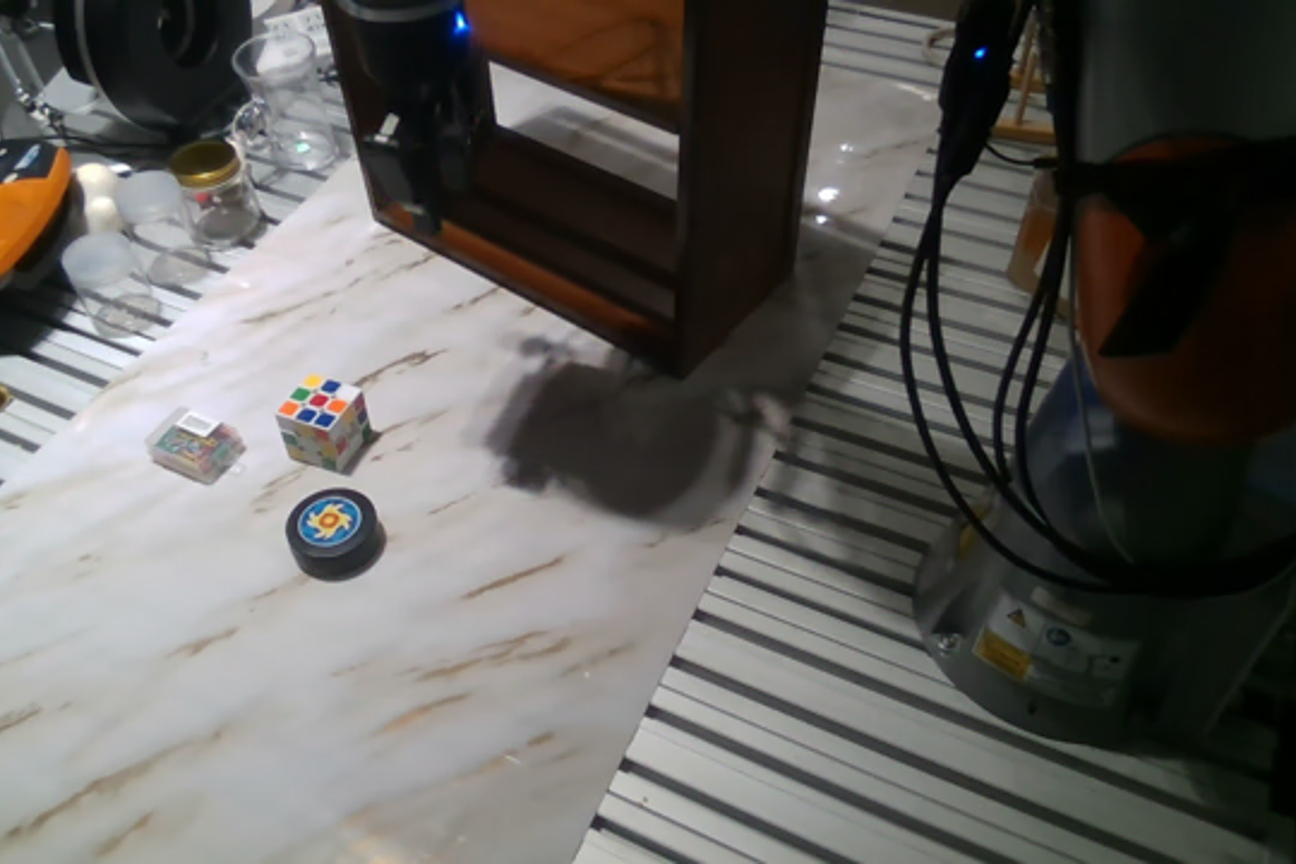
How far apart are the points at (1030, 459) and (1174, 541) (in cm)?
9.3
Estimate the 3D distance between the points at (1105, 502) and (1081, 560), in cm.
3.8
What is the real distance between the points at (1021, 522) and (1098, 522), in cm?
4.8
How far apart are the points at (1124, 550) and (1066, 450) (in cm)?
6.8
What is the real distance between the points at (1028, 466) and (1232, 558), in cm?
12.6
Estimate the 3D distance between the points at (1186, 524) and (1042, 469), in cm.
8.5
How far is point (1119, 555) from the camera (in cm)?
65.9
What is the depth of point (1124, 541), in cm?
65.6
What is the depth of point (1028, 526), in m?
0.693
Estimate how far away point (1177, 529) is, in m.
0.650
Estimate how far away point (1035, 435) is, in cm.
69.7
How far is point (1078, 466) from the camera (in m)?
0.673
